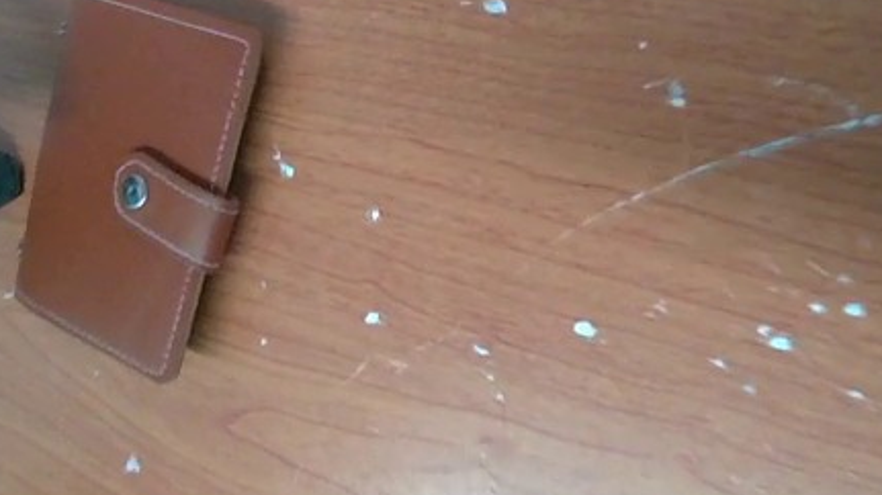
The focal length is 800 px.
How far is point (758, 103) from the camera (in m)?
0.165
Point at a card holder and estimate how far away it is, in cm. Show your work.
Pixel: (131, 209)
Endpoints: (102, 348), (177, 6)
Apparent span = sqrt((177 - 102)**2 + (348 - 6)**2) = 350 px
Real span ~ 10.3 cm
Depth = focal length * real span / apparent span = 800 * 10.3 / 350 = 23.5 cm
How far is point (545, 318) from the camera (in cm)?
19.0
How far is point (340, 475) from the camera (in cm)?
22.2
